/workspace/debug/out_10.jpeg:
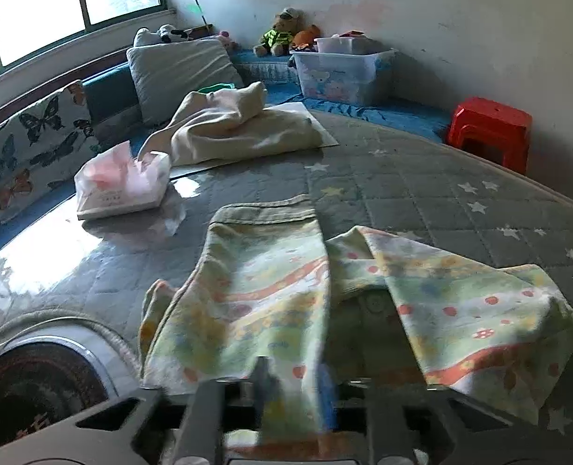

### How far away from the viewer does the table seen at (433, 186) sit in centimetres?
37.0 centimeters

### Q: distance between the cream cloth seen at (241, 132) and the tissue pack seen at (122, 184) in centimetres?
18.4 centimeters

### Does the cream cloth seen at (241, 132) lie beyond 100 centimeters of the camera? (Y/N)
N

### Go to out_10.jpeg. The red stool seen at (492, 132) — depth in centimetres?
104.9 centimeters

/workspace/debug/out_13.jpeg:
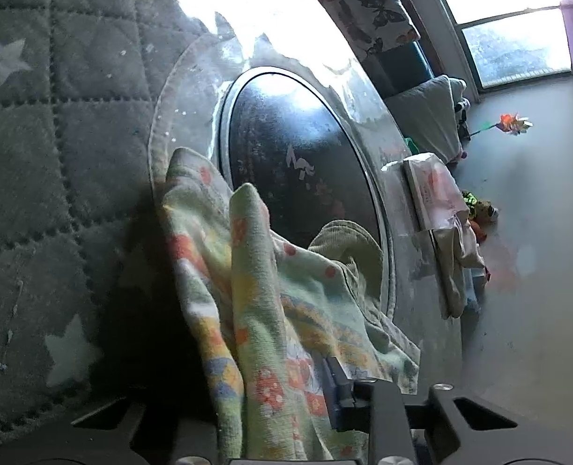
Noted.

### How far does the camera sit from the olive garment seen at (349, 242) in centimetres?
25.2 centimeters

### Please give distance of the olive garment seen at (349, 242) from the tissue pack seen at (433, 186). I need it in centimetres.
34.8 centimeters

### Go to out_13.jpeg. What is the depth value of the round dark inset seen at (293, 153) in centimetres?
26.2 centimeters

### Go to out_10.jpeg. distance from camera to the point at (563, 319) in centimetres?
17.3 centimeters

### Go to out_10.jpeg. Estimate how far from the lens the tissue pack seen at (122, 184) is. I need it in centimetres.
37.6 centimeters

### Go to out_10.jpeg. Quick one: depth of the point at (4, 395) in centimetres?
20.8 centimeters

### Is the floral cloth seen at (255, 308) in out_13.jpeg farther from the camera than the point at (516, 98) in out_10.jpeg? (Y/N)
N

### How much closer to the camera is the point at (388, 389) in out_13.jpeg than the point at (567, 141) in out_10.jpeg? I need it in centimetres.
96.0 centimeters

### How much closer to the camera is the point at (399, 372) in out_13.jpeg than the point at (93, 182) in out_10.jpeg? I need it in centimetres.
9.5 centimeters

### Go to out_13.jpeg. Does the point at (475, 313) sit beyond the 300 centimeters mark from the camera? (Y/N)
N

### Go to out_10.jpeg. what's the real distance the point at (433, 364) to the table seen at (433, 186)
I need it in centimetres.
26.3 centimeters

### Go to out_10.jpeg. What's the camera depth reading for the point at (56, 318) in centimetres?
27.3 centimeters

